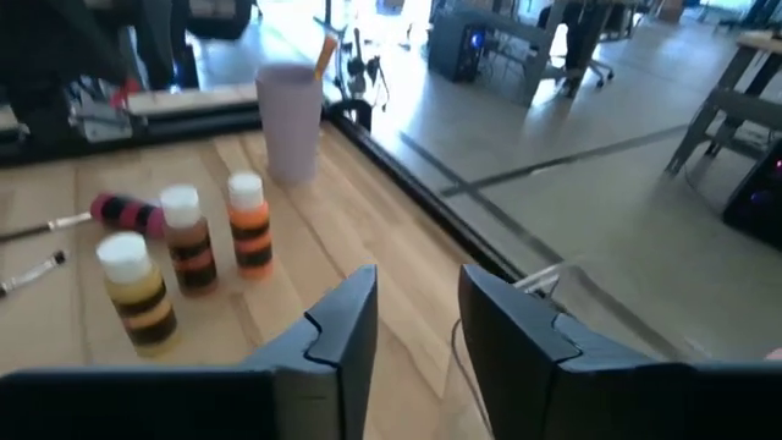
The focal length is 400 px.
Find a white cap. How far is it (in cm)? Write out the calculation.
Pixel: (124, 257)
Endpoints: (114, 234), (134, 281)
Apparent size = sqrt((134 - 114)**2 + (281 - 234)**2) = 51 px
Real size ~ 3.4 cm
Distance = focal length * real size / apparent size = 400 * 3.4 / 51 = 26.7 cm
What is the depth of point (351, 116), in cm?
65.9
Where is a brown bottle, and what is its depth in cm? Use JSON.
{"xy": [186, 226], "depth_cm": 30.8}
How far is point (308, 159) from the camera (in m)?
0.498
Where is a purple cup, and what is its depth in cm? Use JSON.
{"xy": [288, 89], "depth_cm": 43.0}
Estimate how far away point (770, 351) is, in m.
1.468
